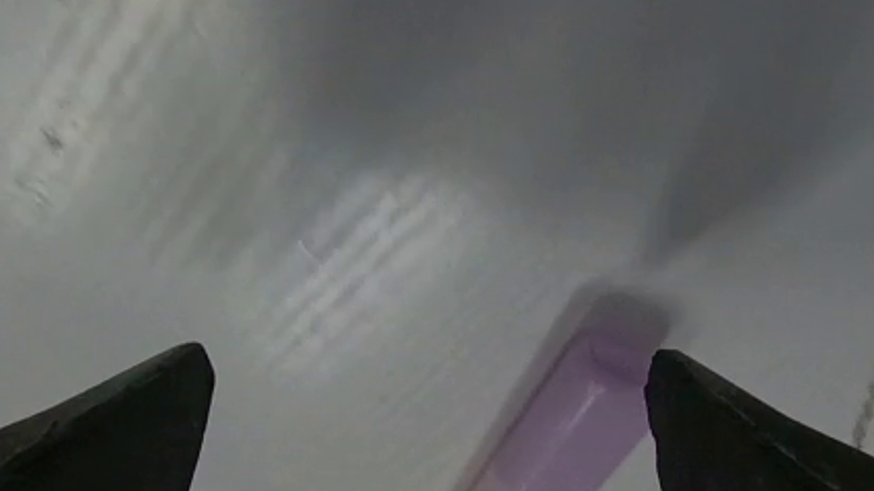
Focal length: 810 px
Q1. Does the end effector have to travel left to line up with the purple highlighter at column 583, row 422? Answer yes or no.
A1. No.

